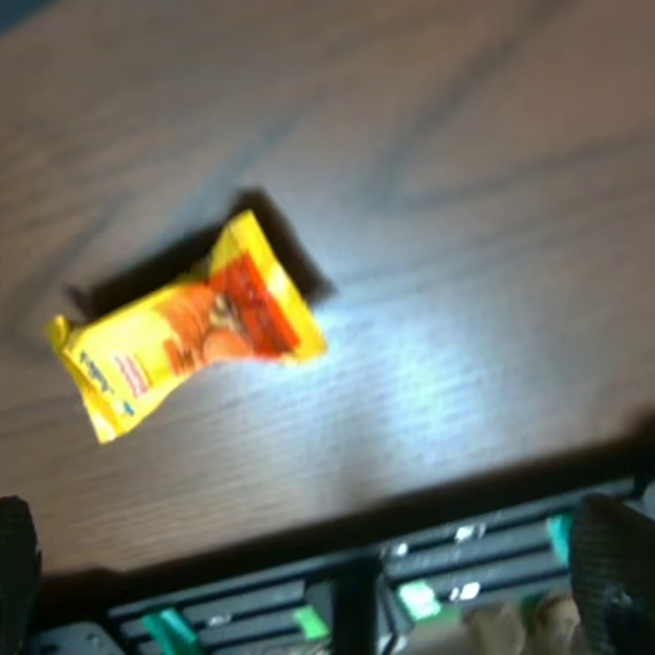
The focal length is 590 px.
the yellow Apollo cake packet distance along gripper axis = 14.7cm
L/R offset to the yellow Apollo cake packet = 2.7cm to the left
